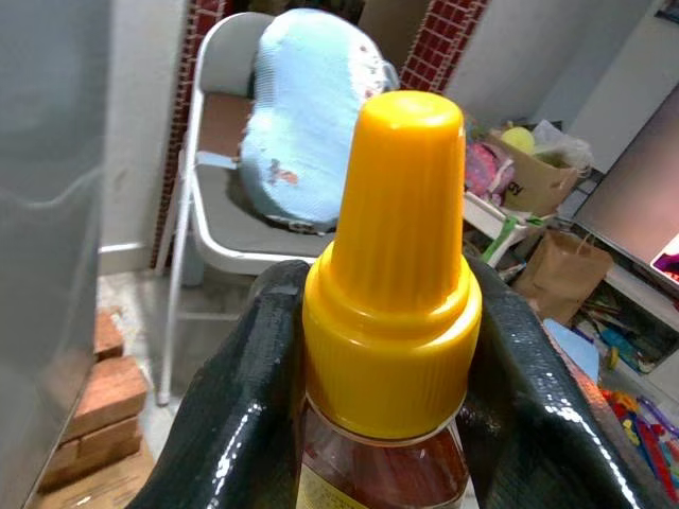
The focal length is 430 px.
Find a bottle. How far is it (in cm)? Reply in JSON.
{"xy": [386, 266], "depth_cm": 6.0}
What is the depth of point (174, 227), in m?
1.123
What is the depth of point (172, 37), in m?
0.921
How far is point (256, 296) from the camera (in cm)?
7.5
